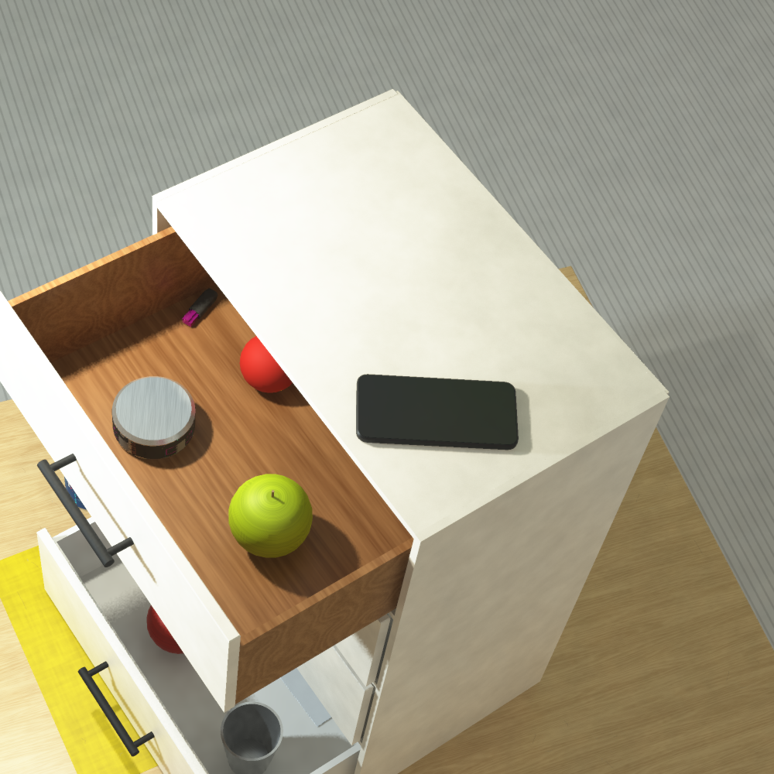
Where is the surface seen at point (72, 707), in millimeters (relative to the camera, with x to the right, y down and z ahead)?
(-398, 404, 2089)

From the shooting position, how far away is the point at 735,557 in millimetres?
3054

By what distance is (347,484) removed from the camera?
1.710 meters

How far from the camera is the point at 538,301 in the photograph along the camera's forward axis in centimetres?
166.0

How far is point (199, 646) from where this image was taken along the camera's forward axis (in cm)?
152.6

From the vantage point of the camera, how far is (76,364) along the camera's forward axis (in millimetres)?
1756

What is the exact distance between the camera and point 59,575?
2.037 m

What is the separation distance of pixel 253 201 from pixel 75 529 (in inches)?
23.21

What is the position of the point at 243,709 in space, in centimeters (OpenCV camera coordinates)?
(-17.5, 39.3, 201.6)

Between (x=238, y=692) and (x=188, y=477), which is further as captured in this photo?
(x=188, y=477)

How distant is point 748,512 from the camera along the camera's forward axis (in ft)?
10.212

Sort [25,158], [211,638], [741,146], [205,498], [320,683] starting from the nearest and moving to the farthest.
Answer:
[211,638]
[205,498]
[320,683]
[25,158]
[741,146]

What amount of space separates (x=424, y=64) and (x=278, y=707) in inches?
76.34

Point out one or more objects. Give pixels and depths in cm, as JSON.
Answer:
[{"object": "phone", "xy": [436, 412], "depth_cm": 156.3}, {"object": "plug", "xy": [200, 306], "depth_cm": 180.0}]

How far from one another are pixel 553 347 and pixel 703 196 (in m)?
2.012

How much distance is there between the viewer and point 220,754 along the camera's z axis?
6.771 feet

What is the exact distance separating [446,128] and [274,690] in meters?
1.756

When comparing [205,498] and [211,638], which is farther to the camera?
[205,498]
